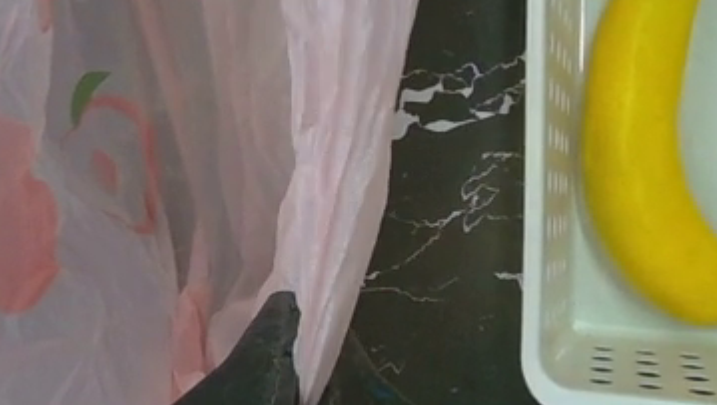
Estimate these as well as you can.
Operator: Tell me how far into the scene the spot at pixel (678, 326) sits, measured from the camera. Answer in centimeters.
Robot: Approx. 32.2 centimeters.
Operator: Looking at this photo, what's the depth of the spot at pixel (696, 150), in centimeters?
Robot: Approx. 33.0 centimeters.
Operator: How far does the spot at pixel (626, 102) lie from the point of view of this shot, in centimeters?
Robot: Approx. 30.5 centimeters.
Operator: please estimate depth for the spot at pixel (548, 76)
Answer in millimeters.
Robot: Approx. 276 millimeters.
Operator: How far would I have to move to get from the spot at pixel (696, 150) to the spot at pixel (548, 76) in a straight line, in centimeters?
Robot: Approx. 8.8 centimeters.
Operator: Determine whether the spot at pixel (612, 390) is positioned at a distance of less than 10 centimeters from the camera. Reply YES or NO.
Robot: NO.
